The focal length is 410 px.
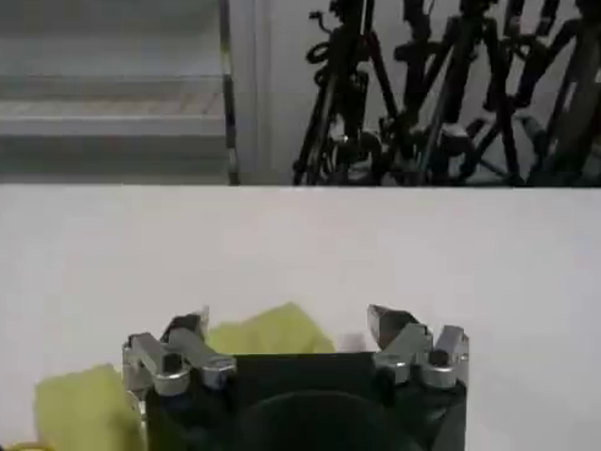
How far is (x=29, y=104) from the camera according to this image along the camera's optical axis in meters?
0.875

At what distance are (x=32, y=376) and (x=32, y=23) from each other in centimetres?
119.7

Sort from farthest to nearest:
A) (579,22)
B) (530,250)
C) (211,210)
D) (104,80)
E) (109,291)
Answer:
(104,80)
(579,22)
(211,210)
(530,250)
(109,291)

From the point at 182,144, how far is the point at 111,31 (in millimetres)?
343

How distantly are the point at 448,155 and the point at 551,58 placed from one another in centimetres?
33.2

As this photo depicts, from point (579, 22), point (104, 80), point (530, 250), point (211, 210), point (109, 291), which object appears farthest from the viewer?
point (104, 80)

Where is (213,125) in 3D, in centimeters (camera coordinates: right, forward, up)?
(-17.1, 79.0, 19.5)

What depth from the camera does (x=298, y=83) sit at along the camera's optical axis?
127.5 centimetres

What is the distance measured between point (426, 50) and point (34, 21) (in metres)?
1.006

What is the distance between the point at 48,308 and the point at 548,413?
0.290m

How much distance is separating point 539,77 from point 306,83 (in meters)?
0.627

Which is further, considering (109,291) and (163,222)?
(163,222)

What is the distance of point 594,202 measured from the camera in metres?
0.393

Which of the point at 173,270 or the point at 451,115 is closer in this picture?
the point at 173,270

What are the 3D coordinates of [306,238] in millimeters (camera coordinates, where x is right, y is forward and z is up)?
(5, 329, -10)

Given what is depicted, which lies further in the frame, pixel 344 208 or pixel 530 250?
pixel 344 208

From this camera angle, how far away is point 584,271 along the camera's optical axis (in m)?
0.300

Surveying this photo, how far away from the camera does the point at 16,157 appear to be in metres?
1.192

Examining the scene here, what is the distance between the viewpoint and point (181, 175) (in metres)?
1.226

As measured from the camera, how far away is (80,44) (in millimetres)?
1084

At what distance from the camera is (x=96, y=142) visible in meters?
1.171

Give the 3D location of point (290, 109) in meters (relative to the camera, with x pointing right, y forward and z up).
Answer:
(-0.033, 1.316, 0.372)

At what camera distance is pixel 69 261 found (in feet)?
0.965
